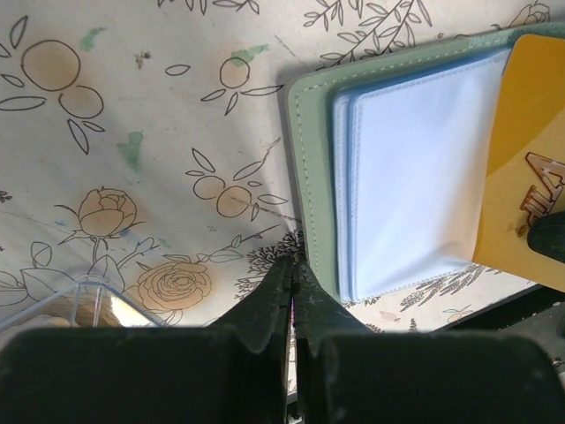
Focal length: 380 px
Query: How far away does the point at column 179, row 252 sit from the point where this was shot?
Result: 13.4 centimetres
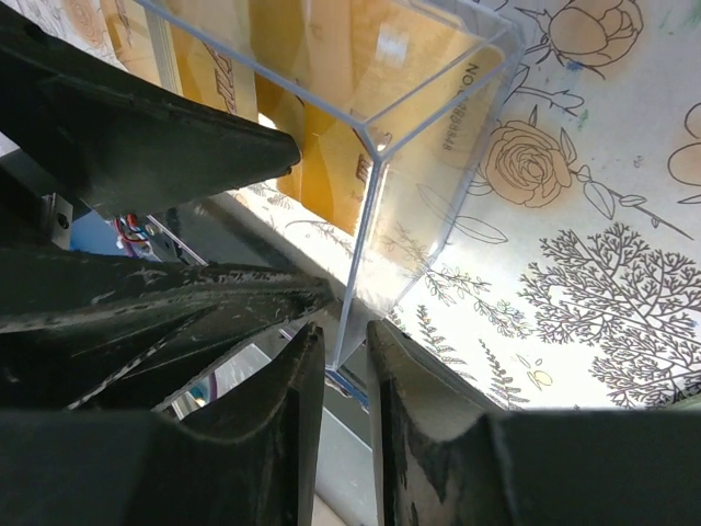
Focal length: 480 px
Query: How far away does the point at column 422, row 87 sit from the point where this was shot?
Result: 13.0 centimetres
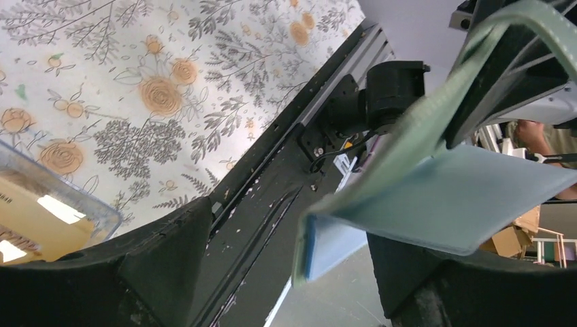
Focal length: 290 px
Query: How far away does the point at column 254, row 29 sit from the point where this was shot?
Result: 40.3 centimetres
